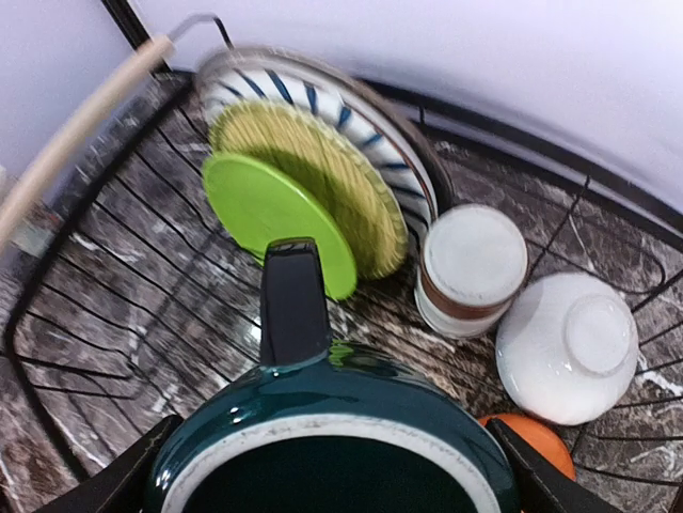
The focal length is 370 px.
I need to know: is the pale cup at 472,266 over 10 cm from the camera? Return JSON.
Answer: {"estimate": true}
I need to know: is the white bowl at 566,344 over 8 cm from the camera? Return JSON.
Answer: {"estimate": true}
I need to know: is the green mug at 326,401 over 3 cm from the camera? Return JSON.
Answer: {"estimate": true}
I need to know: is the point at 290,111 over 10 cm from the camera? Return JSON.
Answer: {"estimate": true}
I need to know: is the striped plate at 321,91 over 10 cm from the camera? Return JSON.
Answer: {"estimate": true}
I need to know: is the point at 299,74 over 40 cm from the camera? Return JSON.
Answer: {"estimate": false}
